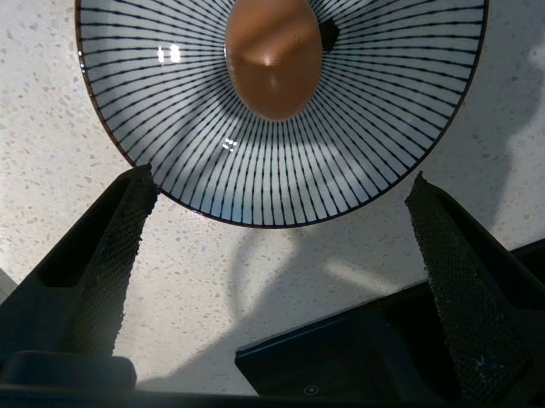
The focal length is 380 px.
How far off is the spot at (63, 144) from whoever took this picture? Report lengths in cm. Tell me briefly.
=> The distance from the camera to the spot at (63, 144) is 20.7 cm.
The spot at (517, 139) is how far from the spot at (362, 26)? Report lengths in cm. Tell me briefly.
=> The distance separating the spot at (362, 26) and the spot at (517, 139) is roughly 12.5 cm.
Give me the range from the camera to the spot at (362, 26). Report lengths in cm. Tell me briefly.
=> The range from the camera to the spot at (362, 26) is 18.9 cm.
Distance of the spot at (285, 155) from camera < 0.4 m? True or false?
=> True
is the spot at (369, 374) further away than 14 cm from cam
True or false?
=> True
